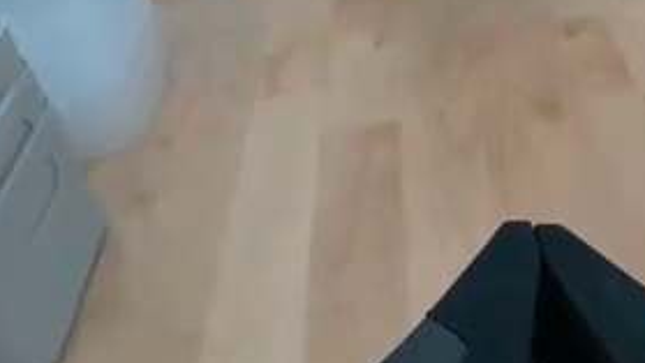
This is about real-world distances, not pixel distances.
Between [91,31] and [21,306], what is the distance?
0.571ft

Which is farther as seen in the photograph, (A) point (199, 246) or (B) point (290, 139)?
(B) point (290, 139)

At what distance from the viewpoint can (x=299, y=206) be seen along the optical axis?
41.2 centimetres

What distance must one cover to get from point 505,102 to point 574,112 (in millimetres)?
42

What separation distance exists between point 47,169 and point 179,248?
74 millimetres

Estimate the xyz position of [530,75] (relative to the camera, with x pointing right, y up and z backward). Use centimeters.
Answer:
(12.7, 6.5, -44.4)

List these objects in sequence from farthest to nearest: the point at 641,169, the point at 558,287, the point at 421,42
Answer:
1. the point at 421,42
2. the point at 641,169
3. the point at 558,287

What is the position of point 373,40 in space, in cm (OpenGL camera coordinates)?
(3.6, 9.9, -52.3)

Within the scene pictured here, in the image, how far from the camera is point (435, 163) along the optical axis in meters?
0.407

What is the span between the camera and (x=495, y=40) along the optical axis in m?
0.483

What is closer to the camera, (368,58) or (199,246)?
(199,246)

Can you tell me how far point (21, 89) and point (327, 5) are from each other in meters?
0.268

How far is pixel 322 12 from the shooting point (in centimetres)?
57.5

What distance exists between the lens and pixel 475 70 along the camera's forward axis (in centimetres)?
46.3

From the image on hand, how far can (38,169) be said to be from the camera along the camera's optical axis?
1.232 feet

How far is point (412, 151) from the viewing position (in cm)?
42.0

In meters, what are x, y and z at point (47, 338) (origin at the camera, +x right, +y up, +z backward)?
(-0.120, -0.070, -0.369)

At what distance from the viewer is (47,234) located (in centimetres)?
37.8

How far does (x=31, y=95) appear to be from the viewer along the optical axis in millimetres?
377

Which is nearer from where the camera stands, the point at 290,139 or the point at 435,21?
the point at 290,139

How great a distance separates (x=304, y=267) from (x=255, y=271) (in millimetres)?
24

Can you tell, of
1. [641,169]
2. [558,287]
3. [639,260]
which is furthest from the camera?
[641,169]

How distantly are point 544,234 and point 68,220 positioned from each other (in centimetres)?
33.6
